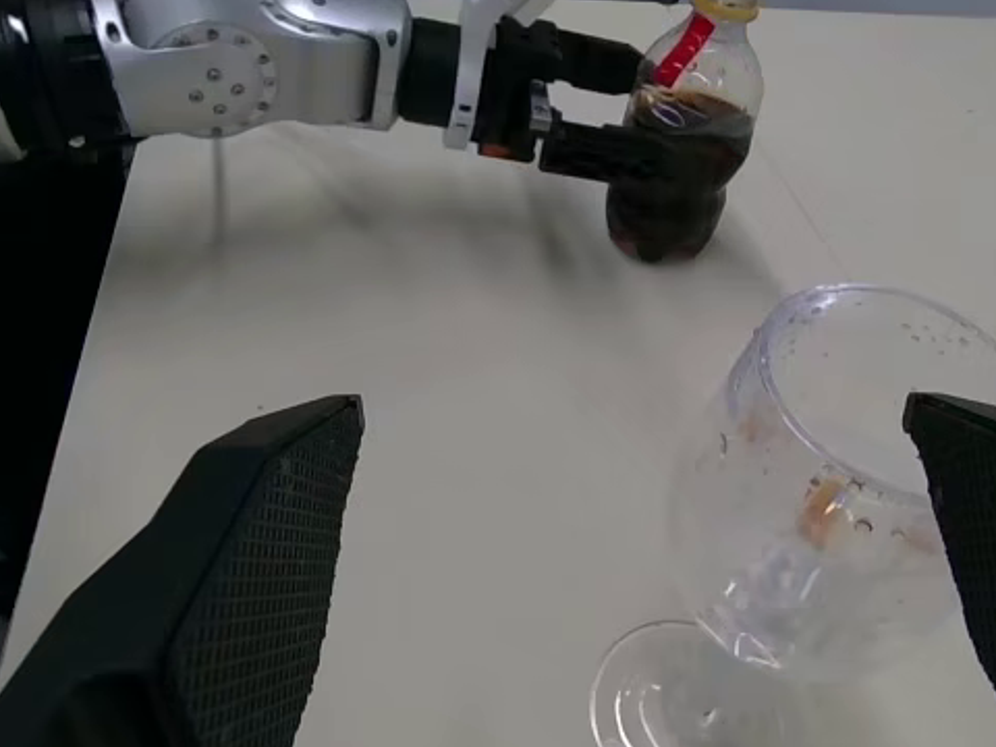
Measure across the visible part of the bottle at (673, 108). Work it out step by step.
True size ≈ 6.2 cm
Edges: (631, 97), (753, 131)
Size in the image = √((753 - 631)² + (131 - 97)²) = 127 px
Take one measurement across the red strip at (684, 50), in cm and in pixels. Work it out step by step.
True size ≈ 3.3 cm
Edges: (662, 83), (706, 18)
Size in the image = √((706 - 662)² + (83 - 18)²) = 78 px
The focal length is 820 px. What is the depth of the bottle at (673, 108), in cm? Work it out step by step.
Distance from the camera = focal length × true size / size in the image = 820 × 6.2 / 127 = 40.0 cm
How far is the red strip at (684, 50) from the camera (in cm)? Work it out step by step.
Distance from the camera = focal length × true size / size in the image = 820 × 3.3 / 78 = 34.7 cm
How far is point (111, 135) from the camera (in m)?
0.34
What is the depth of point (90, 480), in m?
0.32
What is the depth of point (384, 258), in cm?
41.7
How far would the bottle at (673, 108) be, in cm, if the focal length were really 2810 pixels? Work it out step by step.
Distance from the camera = focal length × true size / size in the image = 2810 × 6.2 / 127 = 137.2 cm
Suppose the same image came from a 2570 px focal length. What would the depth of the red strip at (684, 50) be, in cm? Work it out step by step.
Distance from the camera = focal length × true size / size in the image = 2570 × 3.3 / 78 = 108.7 cm
